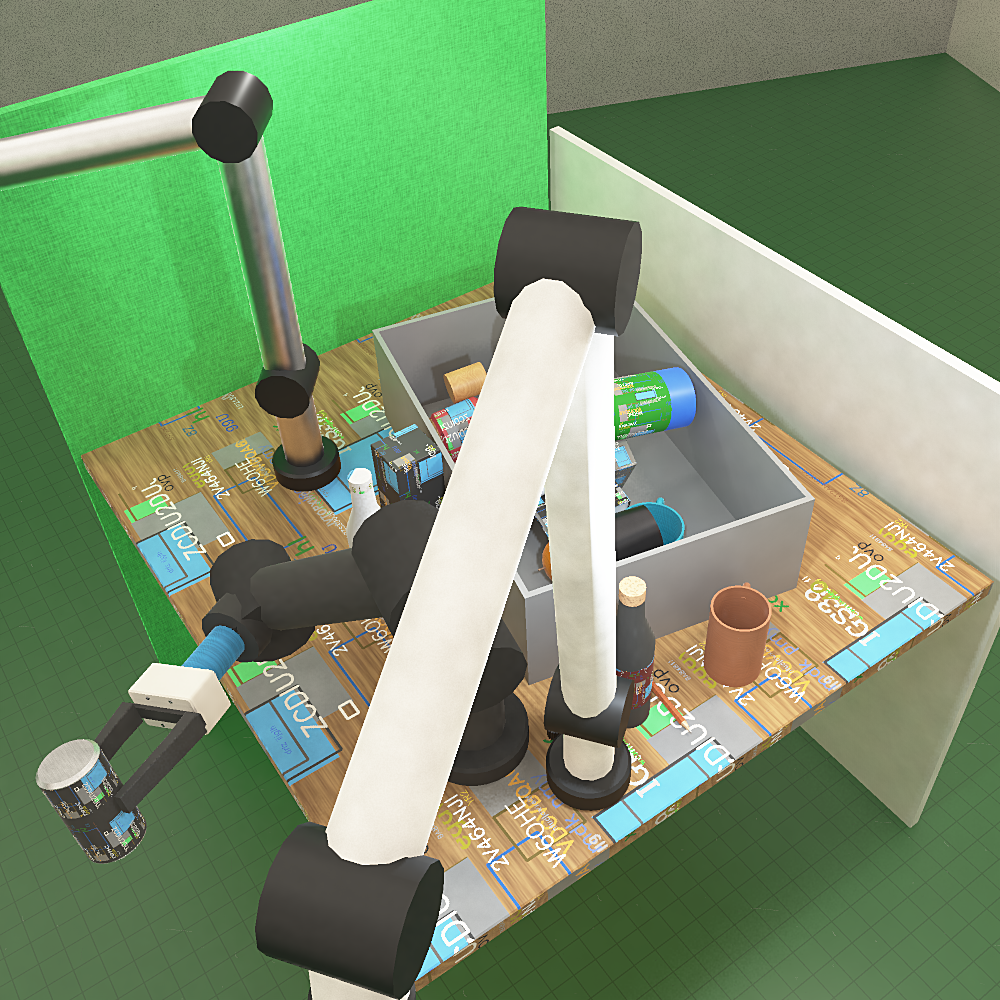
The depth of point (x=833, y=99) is 410 centimeters.
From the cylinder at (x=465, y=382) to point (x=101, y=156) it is 60 centimeters.
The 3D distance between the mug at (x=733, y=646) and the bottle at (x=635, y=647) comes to 16 centimeters.
